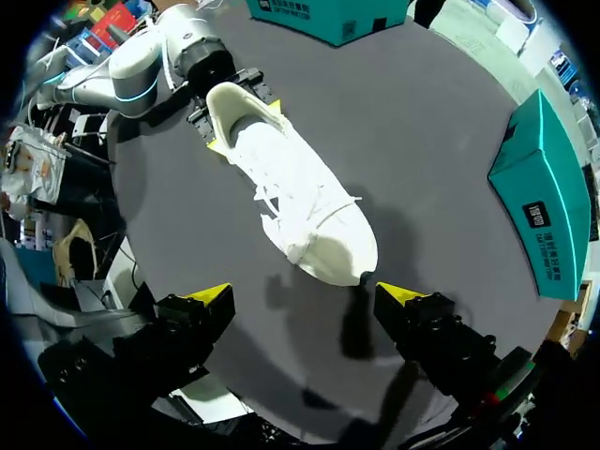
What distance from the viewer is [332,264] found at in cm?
19.7

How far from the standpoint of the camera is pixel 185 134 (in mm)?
322

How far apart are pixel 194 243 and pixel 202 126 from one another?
0.184 m

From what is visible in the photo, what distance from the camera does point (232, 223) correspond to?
0.927 feet

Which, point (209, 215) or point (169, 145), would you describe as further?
point (169, 145)

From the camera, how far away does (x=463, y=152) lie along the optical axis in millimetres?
250

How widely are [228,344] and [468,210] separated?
0.444 metres

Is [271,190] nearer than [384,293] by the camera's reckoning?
No

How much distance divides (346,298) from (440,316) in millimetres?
199

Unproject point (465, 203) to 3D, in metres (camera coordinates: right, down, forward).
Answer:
(0.258, -0.019, 0.240)

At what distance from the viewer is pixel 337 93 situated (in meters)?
0.292

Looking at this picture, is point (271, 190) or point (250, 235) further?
point (250, 235)

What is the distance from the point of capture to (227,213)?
0.937 ft

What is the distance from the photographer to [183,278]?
282 mm

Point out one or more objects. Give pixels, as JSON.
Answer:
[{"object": "tongue", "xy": [246, 132]}, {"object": "laces", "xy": [282, 192]}]

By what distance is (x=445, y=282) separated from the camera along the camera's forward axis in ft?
0.755

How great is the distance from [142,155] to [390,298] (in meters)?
0.524

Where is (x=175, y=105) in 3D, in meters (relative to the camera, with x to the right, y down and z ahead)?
(-0.303, -0.261, 0.343)
